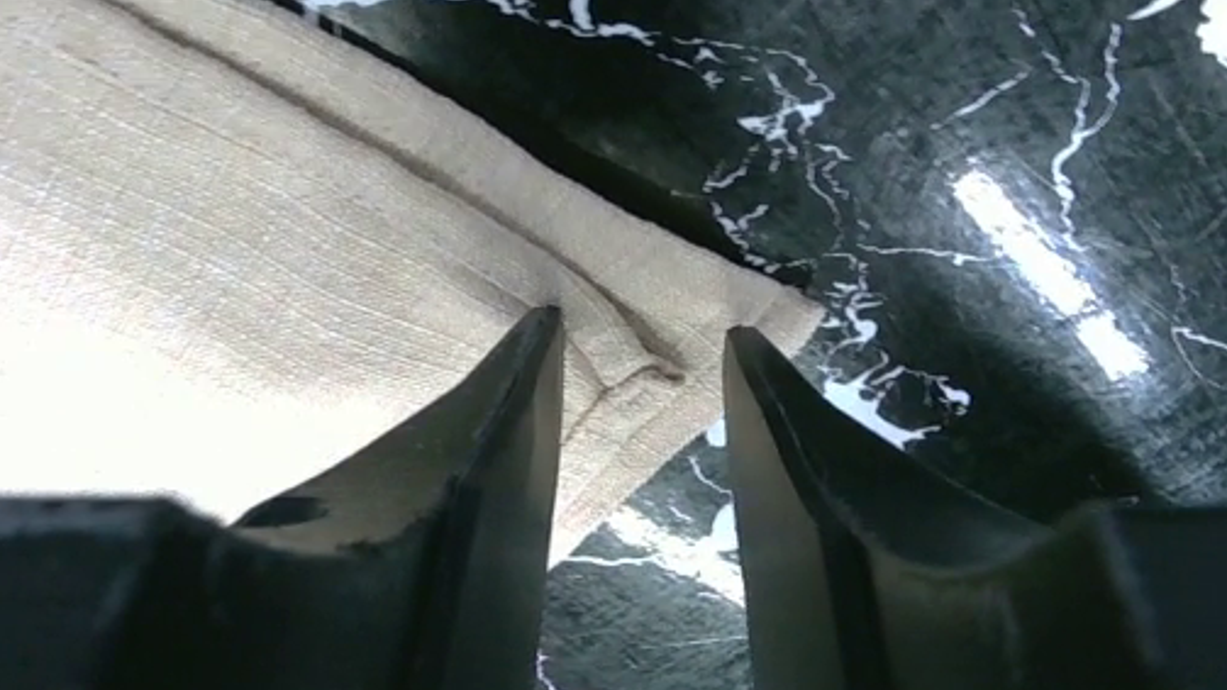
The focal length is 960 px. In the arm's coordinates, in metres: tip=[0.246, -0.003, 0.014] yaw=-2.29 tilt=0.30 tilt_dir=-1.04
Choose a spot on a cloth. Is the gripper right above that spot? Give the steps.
Cloth: pixel (184, 245)
Going straight down, the gripper lands at: (635, 316)
Gap right in the picture ≈ -0.065 m
Gap up in the picture ≈ 0.021 m
Picture right, in the arm's axes = (cos(yaw), sin(yaw)) = (cos(-2.29), sin(-2.29)) = (-0.659, -0.752)
Picture up, in the arm's axes = (-sin(yaw), cos(yaw)) = (0.752, -0.659)
Move = gap right × picture right + gap up × picture up = -0.065 × (-0.659, -0.752) + 0.021 × (0.752, -0.659) = (0.059, 0.035) m
Target = tip + move = (0.246, -0.003) + (0.059, 0.035) = (0.305, 0.032) m
Distance to move = √(0.059² + 0.035²) = 0.069 m
Lined up (within 0.02 m)? 0.069 ≥ 0.02, so no
